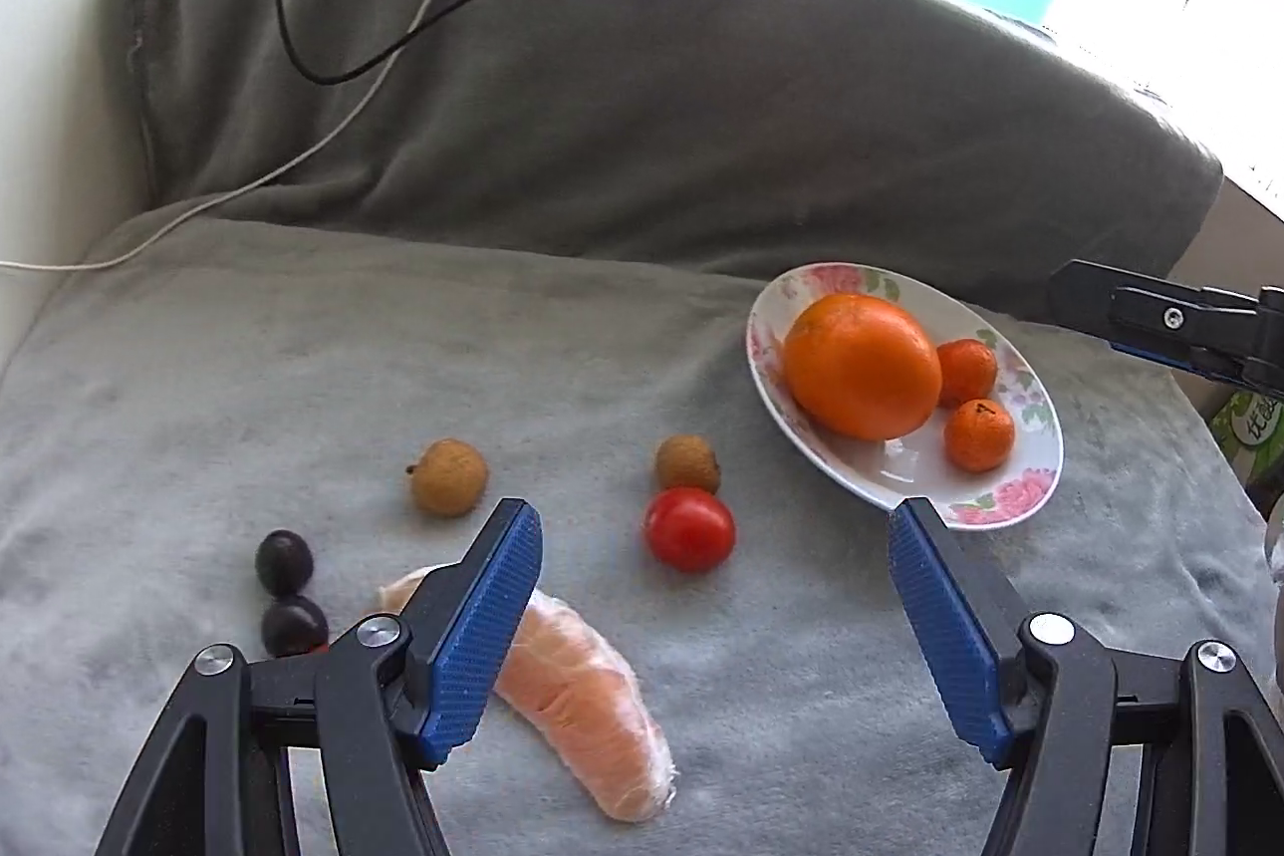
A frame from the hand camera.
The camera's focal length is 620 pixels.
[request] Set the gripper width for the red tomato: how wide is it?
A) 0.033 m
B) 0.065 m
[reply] A
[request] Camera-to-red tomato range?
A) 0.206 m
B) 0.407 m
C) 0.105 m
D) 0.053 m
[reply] A
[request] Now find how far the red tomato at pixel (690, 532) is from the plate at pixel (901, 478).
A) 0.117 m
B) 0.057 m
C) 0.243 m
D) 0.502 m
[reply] A
